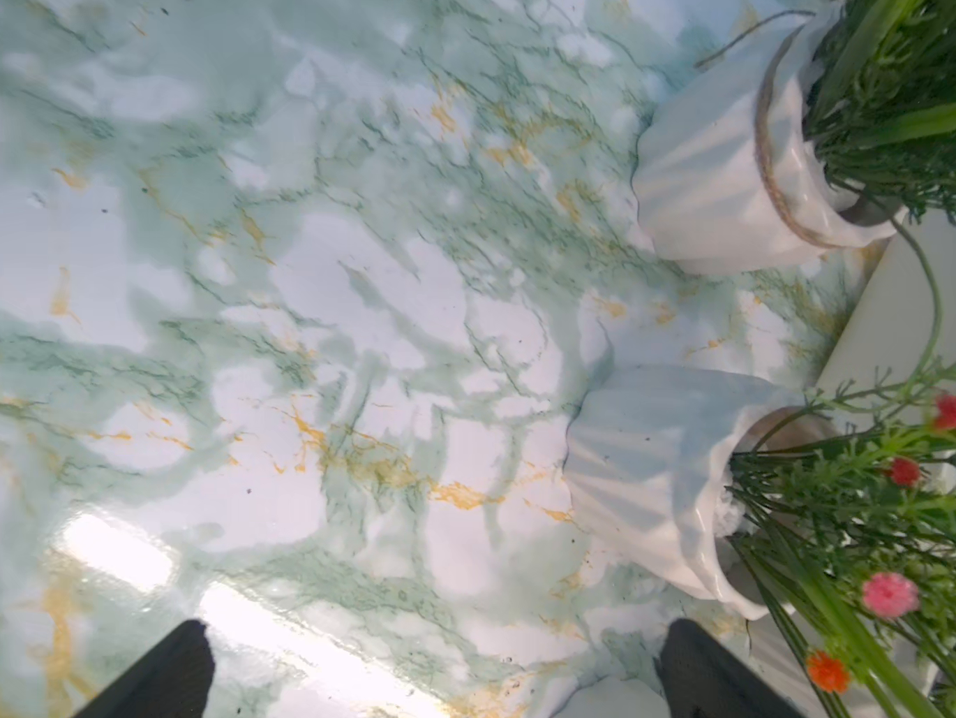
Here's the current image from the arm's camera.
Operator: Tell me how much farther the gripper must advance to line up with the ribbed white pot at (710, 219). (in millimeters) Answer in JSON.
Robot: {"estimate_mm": 154}
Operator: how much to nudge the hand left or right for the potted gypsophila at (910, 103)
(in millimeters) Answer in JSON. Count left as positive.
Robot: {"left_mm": -151}
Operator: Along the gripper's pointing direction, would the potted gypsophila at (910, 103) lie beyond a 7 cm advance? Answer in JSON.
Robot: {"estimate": true}
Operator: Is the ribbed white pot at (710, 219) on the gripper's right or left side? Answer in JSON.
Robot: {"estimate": "right"}
